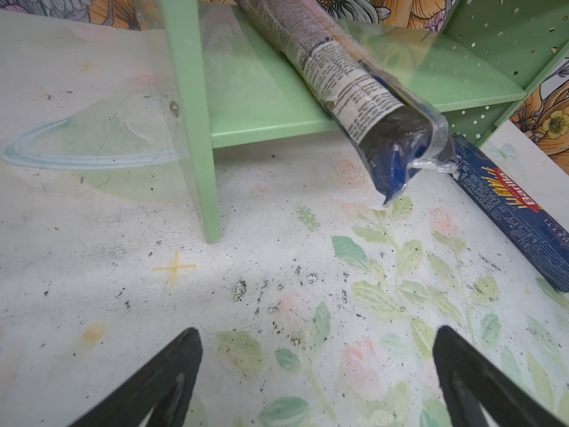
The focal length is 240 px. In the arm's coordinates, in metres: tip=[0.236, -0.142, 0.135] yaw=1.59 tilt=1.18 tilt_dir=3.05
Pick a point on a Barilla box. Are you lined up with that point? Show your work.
Barilla box: at (551, 249)
Going straight down, the gripper lands at: (275, 383)
Gap right in the image ≈ 0.347 m
Gap up in the image ≈ 0.136 m
Image right, in the arm's axes = (cos(yaw), sin(yaw)) = (cos(1.59), sin(1.59)) = (-0.019, 1.000)
Image up, in the arm's axes = (-sin(yaw), cos(yaw)) = (-1.000, -0.019)
Move = gap right × image right + gap up × image up = 0.347 × (-0.019, 1.000) + 0.136 × (-1.000, -0.019) = (-0.143, 0.344) m
Target = tip + move = (0.236, -0.142) + (-0.143, 0.344) = (0.093, 0.202) m
Length of the move = √((-0.143)² + 0.344²) = 0.373 m
Lined up (within 0.02 m)? 0.373 ≥ 0.02, so no
